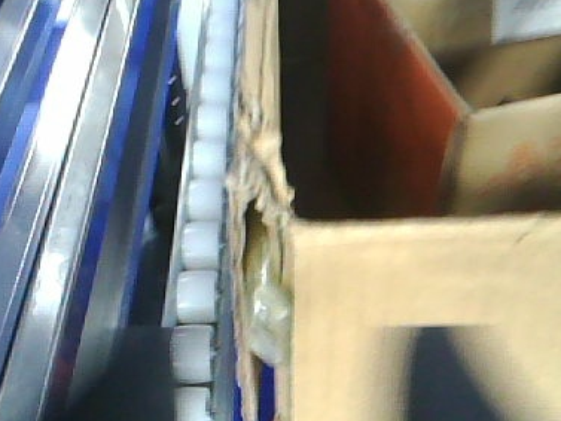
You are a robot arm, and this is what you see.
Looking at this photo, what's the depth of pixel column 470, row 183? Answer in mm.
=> The depth is 278 millimetres.
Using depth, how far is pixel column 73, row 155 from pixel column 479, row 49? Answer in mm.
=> About 282 millimetres, straight-line.
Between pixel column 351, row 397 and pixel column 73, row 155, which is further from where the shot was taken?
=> It would be pixel column 73, row 155.
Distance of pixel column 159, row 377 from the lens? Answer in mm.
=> Estimated at 109 millimetres.
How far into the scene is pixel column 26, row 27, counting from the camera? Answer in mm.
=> The depth is 629 millimetres.
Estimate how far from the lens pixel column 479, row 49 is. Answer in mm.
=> Close to 414 millimetres.
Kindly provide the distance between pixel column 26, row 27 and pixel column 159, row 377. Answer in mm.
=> Approximately 587 millimetres.
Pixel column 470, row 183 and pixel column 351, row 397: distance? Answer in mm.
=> ~93 millimetres
